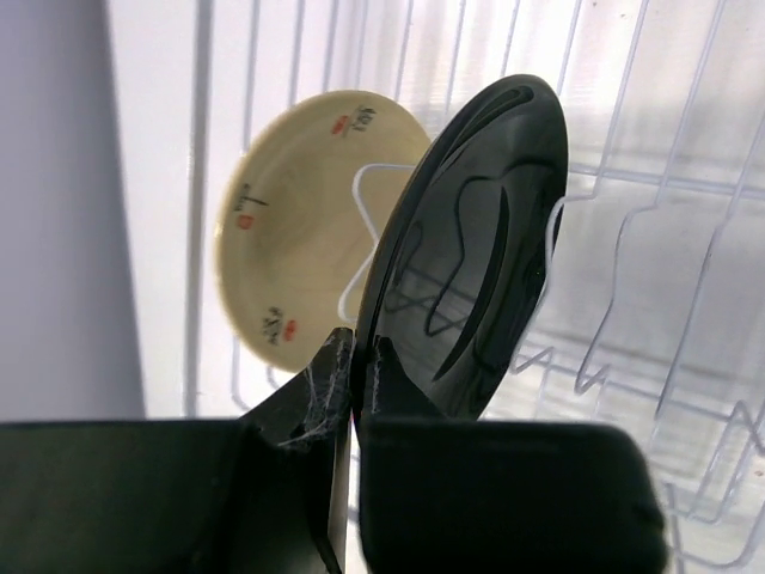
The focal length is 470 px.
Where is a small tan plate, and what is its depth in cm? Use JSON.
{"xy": [293, 220], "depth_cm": 23.2}
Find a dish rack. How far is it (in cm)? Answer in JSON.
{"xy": [669, 239], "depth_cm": 24.4}
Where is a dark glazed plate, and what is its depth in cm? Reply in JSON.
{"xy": [472, 251], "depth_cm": 19.3}
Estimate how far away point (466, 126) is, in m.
0.14
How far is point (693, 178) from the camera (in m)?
0.23
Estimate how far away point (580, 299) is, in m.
0.27
